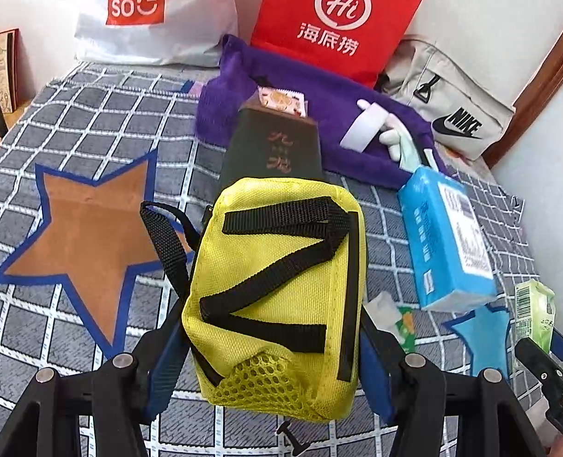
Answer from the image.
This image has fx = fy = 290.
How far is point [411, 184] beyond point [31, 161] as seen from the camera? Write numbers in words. Twelve centimetres.
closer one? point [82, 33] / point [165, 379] Point [165, 379].
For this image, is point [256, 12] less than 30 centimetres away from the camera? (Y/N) N.
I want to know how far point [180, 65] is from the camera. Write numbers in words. Thirty-five centimetres.
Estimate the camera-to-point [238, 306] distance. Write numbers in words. Ten centimetres.
